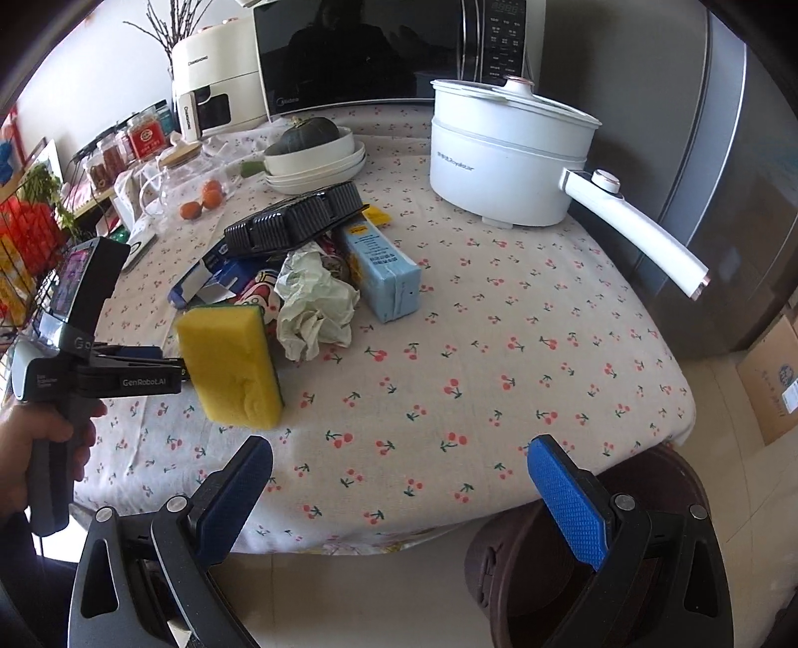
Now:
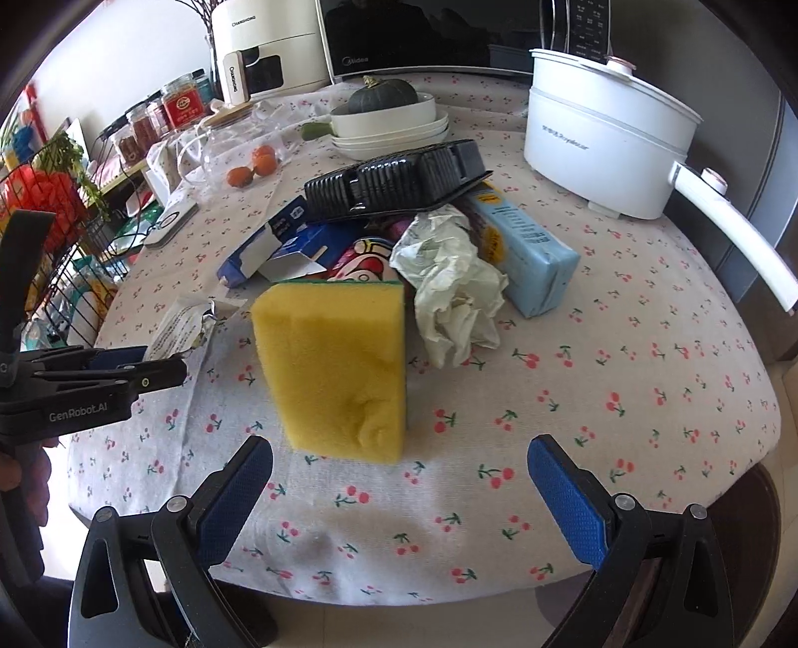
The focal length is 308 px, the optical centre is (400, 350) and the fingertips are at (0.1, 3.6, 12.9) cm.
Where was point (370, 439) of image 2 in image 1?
[251, 410]
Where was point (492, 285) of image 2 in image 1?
[342, 300]
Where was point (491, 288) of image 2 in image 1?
[341, 302]
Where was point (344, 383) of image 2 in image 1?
[228, 371]
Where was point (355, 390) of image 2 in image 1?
[235, 375]
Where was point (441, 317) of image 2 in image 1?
[294, 325]
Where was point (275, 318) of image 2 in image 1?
[187, 331]
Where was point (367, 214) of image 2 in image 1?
[262, 253]
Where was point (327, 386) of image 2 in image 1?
[220, 374]
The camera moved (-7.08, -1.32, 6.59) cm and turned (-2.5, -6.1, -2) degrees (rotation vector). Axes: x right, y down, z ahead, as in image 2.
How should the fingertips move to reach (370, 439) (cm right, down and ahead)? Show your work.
In image 1: (251, 410)
Lens distortion: too large to triangulate
Depth ≈ 14.3 cm
Right of the camera ≈ -1.5 cm
Down from the camera ≈ 4.3 cm
Offset = (right, down, depth) − fingertips = (-1.5, 4.3, 14.3) − (0.1, 3.6, 12.9) = (-1.6, 0.7, 1.4) cm
Is that point where the fingertips would close? maybe
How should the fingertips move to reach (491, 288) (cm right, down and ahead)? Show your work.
In image 1: (341, 302)
Lens distortion: small
Without the rotation = (341, 302) rotated by (2.5, 6.1, 2) degrees = (376, 287)
Shift in x = 376 − 491 = -115 px
Pixels from centre = 376 − 400 = -24 px
Depth = (focal length × move right − pixels from centre × move ahead) / shift = (308 × (-7.08) − (-24) × 6.59) / (-115) = (-2180.64 − (-158.16)) / (-115) = -2022.48 / (-115) = 17.6 cm
Right of the camera ≈ 5.4 cm
Down from the camera ≈ -3.7 cm
Offset = (right, down, depth) − fingertips = (5.4, -3.7, 17.6) − (0.1, 3.6, 12.9) = (5.3, -7.3, 4.7) cm
Is that point where the fingertips would close? no
